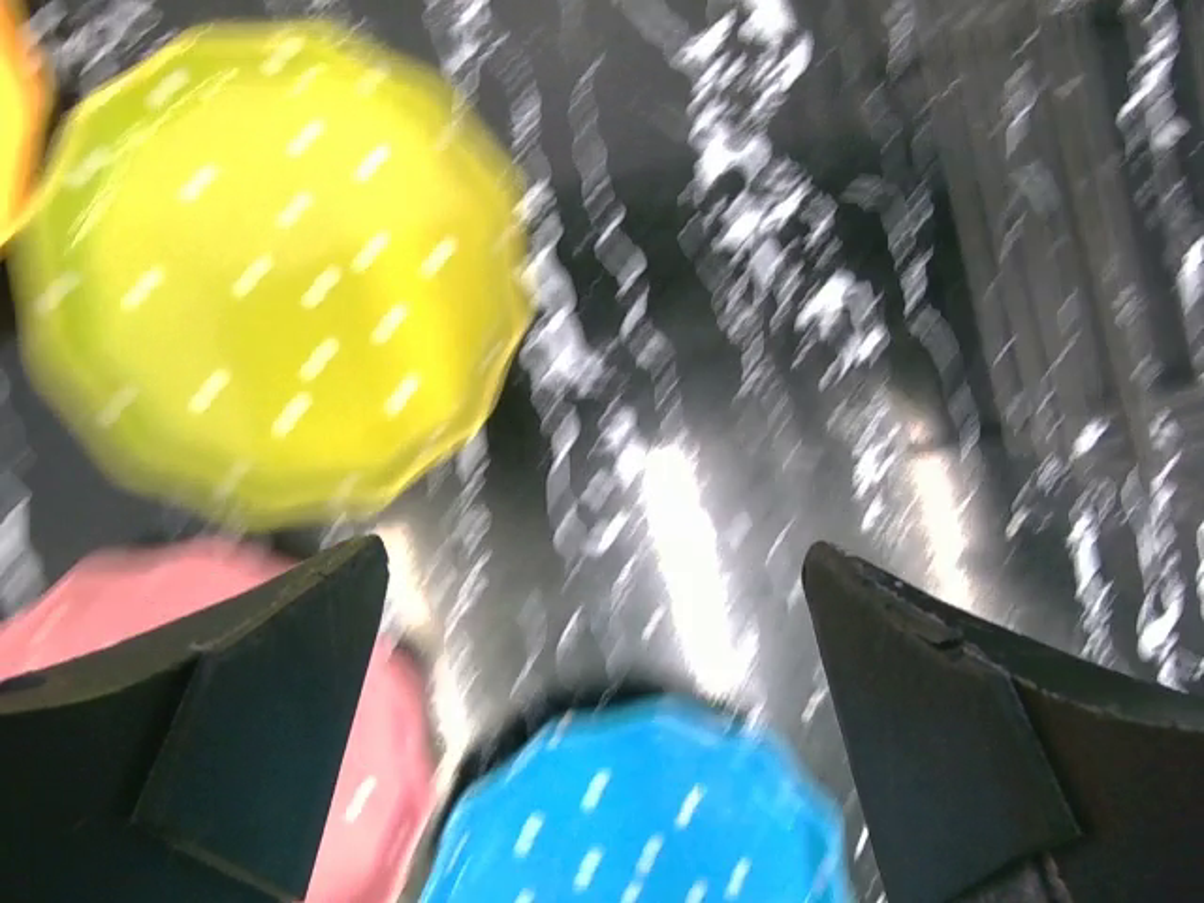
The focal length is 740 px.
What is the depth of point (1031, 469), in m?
0.362
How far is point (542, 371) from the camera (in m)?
0.330
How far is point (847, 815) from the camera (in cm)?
36.2
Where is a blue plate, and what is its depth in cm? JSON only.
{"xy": [659, 800], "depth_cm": 34.0}
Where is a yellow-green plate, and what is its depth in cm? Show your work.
Location: (273, 305)
Opposite edges: (47, 178), (503, 373)
Apparent size = sqrt((503 - 47)^2 + (373 - 178)^2) = 496 px
Physical size: about 19.2 cm
Distance from the camera = focal length * physical size / apparent size = 740 * 19.2 / 496 = 28.6 cm
